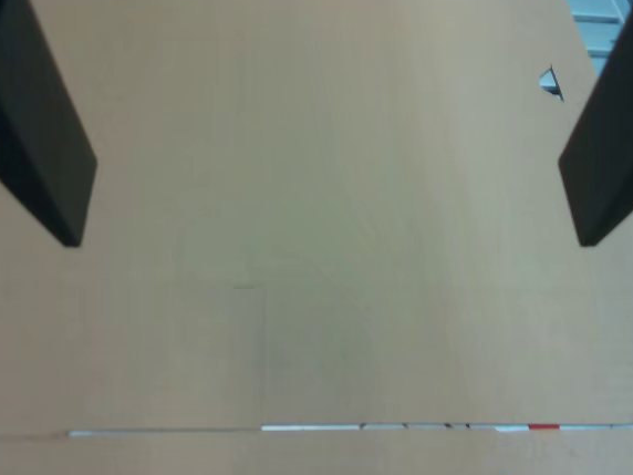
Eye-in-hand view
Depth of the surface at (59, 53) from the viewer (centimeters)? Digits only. 42.6
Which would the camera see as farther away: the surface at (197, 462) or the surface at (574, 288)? surface at (574, 288)
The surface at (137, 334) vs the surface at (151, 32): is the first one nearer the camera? Yep.
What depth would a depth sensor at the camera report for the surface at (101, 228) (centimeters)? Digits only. 35.5
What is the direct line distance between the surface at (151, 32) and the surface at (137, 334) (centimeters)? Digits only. 22.2
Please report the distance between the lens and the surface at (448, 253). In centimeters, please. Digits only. 37.3
